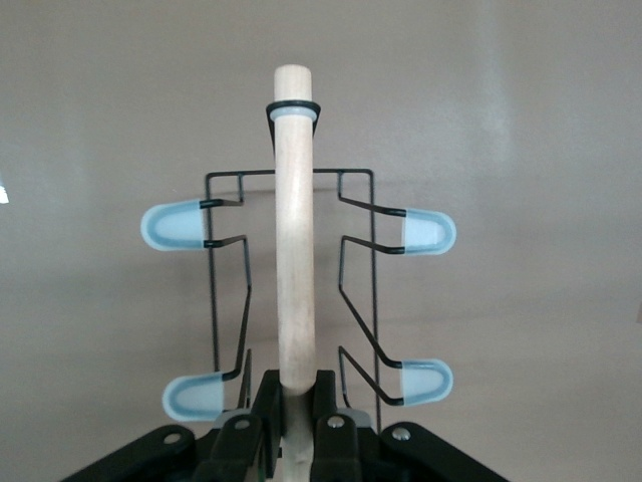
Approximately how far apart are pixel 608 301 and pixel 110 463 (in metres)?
0.485

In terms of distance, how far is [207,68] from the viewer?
38.2 cm

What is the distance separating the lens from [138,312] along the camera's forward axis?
0.397 m

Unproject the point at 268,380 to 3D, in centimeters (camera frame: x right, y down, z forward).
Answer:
(-2.2, 5.3, 15.1)

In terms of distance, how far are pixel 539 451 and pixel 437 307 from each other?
0.668ft

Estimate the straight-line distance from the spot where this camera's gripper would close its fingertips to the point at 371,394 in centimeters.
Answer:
27.7

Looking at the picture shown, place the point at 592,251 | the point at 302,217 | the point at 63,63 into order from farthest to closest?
the point at 592,251 > the point at 63,63 > the point at 302,217

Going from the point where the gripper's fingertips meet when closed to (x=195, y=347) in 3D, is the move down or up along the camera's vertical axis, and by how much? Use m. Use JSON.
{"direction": "down", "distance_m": 0.044}

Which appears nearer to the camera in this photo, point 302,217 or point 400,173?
point 302,217

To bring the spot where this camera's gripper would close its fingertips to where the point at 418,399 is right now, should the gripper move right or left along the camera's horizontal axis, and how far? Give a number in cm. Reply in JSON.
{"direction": "right", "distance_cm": 5.2}

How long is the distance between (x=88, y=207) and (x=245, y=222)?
15.7 cm

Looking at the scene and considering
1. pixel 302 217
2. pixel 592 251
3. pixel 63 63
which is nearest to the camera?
pixel 302 217

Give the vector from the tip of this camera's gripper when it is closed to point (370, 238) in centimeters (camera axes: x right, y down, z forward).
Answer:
(5.8, -6.9, 23.9)

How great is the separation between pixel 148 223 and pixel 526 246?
0.386 m

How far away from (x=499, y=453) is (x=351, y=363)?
0.649ft

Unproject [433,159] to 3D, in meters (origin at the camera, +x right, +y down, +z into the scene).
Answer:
(0.113, -0.089, 0.399)

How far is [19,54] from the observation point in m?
0.372

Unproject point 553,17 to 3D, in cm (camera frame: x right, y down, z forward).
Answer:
(23.3, -23.2, 39.3)

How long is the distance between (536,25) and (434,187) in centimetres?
19.3

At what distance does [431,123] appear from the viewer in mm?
396

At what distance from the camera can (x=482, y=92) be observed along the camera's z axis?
0.396m

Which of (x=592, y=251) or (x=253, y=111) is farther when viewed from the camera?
(x=592, y=251)

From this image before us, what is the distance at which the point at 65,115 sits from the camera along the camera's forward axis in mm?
378

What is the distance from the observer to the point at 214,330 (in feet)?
1.320

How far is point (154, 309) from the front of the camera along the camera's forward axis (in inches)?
15.66

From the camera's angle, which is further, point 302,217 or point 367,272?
point 367,272

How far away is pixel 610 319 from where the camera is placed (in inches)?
16.57
